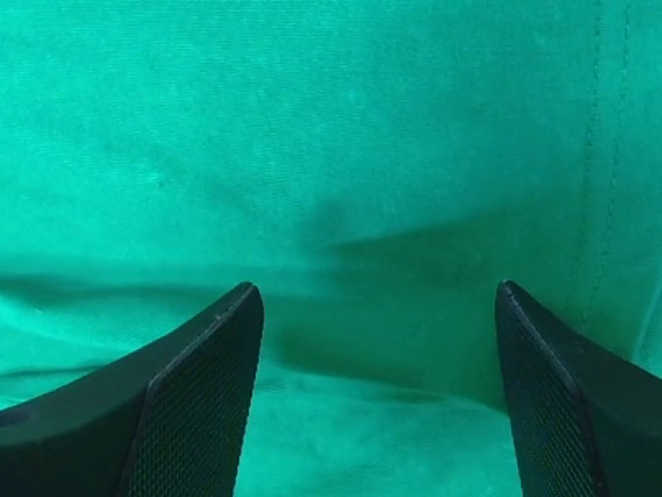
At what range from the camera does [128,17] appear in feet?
0.565

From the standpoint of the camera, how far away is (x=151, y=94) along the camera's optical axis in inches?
6.97

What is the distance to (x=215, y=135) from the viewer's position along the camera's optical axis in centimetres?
17.3

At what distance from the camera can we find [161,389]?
92mm

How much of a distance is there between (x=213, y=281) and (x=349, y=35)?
7.9 cm

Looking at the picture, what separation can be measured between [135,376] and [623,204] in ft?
0.349

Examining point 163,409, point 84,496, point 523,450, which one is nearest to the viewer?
point 84,496

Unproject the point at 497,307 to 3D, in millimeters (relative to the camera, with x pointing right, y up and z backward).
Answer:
(39, -14, -150)

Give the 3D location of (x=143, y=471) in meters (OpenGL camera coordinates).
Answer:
(-0.024, -0.028, -0.086)

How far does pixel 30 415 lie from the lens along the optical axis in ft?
0.271

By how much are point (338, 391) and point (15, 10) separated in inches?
5.44

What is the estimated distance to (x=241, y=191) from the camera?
0.574 ft

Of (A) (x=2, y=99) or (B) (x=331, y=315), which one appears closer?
(B) (x=331, y=315)

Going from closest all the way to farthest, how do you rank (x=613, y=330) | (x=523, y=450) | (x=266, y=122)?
(x=523, y=450) → (x=613, y=330) → (x=266, y=122)

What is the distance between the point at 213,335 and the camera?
116 millimetres

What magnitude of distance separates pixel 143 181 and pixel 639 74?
0.132m

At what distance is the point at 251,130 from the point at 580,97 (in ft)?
0.270

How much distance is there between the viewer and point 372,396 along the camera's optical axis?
0.570ft

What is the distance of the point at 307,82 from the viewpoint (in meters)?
0.159

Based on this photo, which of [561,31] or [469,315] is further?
[469,315]

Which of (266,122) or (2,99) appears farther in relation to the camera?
(2,99)

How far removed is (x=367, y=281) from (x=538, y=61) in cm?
6.9

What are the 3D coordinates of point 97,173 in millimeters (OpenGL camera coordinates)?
(-67, 22, -191)
